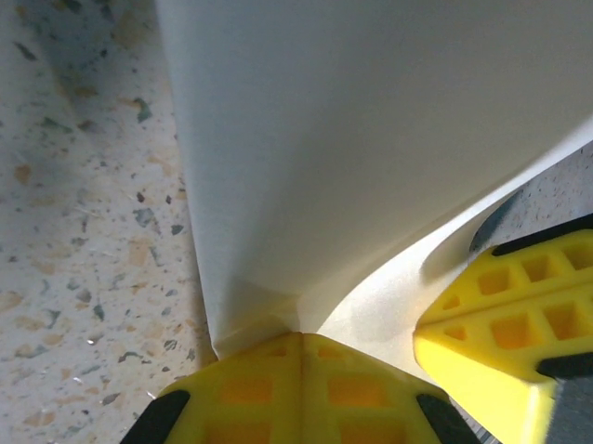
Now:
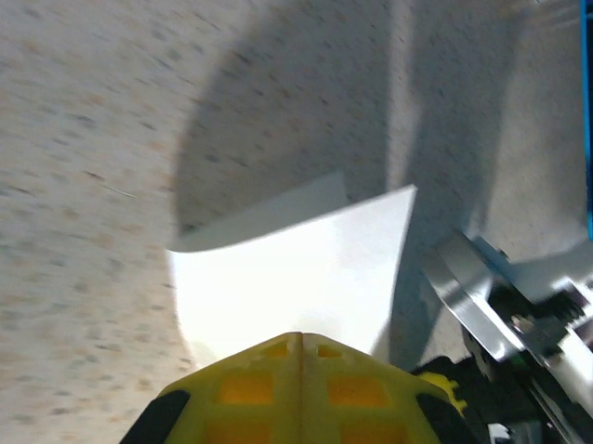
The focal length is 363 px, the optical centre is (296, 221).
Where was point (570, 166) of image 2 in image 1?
out of view
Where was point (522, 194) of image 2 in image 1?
out of view
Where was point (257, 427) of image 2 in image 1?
on the gripper
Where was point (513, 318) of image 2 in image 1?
moved
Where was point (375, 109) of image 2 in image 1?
out of view
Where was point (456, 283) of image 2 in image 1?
moved
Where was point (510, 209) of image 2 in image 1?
out of view
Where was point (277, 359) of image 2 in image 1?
on the gripper
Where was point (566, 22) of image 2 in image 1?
out of view
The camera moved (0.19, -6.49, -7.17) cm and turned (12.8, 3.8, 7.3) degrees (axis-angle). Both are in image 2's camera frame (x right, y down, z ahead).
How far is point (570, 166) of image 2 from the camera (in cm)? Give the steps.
Match in image 1: out of view, so can't triangulate
Depth ≈ 45.2 cm
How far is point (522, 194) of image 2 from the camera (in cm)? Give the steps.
Match in image 1: out of view, so can't triangulate
Depth ≈ 33.8 cm
